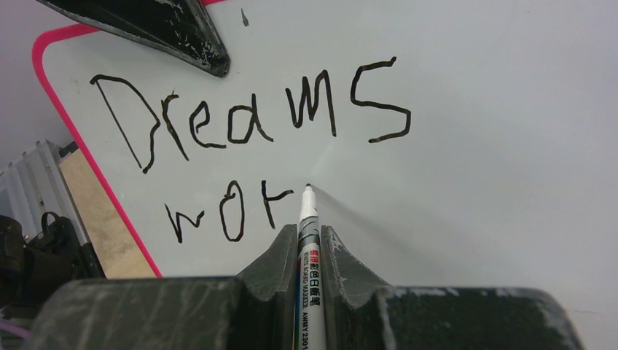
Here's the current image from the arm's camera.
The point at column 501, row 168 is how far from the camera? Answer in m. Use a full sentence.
The distance between the lens and the point at column 501, row 168 is 0.168 m.
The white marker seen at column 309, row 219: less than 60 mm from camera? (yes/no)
No.
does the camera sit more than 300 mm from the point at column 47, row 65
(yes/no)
No.
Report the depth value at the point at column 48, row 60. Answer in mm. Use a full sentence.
The point at column 48, row 60 lies at roughly 185 mm from the camera.
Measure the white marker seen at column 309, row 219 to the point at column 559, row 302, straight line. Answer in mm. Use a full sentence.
The straight-line distance between the white marker seen at column 309, row 219 and the point at column 559, row 302 is 183 mm.
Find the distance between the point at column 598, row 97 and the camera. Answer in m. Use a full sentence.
The point at column 598, row 97 lies at roughly 0.143 m from the camera.
